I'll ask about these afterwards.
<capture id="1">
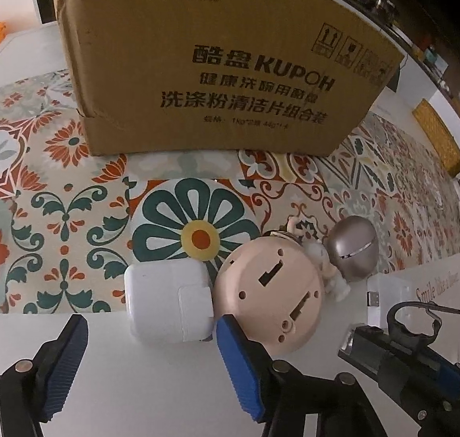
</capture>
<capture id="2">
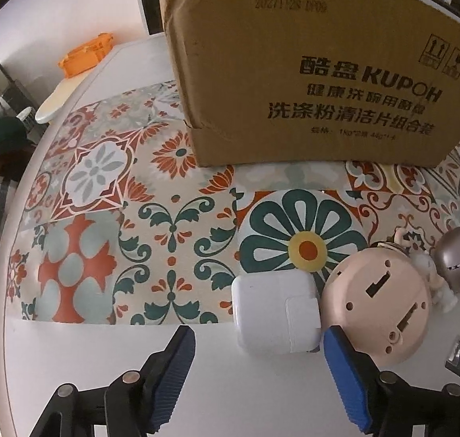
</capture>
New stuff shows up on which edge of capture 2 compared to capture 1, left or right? left
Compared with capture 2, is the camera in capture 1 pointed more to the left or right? right
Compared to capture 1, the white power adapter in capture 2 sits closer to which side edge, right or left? right
